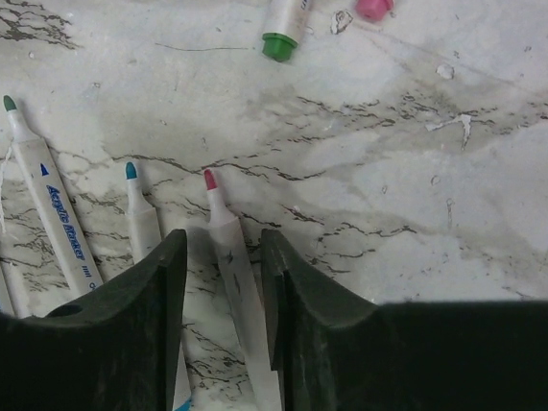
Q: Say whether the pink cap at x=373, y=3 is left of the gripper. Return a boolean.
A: false
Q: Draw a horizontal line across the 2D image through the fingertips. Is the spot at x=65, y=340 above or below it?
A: below
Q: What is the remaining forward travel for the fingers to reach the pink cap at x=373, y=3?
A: around 45 mm
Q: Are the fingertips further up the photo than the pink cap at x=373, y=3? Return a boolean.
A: false
